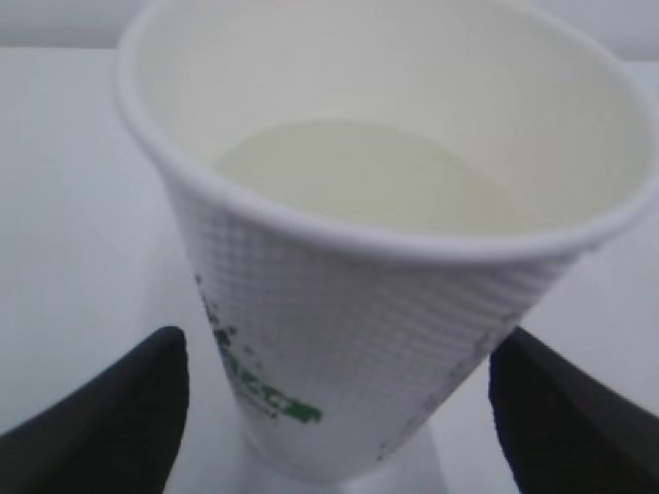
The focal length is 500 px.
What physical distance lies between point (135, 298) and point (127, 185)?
0.210ft

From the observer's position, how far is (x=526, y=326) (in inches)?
7.69

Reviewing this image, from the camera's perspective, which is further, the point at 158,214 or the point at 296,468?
the point at 158,214

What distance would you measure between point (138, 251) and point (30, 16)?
0.212m

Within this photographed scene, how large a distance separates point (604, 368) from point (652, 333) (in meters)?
0.031

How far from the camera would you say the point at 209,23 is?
0.096 metres

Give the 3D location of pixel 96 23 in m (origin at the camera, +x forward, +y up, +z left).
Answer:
(0.324, 0.132, 0.148)

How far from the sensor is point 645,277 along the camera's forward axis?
22.1cm

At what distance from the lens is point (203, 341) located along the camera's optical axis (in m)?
0.177

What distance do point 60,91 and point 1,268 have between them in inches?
4.87

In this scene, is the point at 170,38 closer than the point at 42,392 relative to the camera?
Yes

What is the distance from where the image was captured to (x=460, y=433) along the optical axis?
163 mm

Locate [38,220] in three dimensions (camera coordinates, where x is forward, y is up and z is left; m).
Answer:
(0.206, 0.004, 0.117)

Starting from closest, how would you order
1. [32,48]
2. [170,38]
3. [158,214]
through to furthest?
[170,38]
[158,214]
[32,48]

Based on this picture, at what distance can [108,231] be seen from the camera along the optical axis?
206 millimetres

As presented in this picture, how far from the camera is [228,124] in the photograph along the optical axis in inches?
4.32

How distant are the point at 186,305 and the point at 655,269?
0.200 m

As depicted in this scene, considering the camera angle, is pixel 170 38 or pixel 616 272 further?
pixel 616 272

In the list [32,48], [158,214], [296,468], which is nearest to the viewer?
[296,468]

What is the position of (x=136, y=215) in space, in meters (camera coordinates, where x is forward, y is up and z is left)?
(0.213, 0.006, 0.081)

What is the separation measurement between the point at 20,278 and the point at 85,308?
29 mm

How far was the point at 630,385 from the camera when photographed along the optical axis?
7.17 inches

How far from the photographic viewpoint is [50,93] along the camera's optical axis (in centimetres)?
26.9
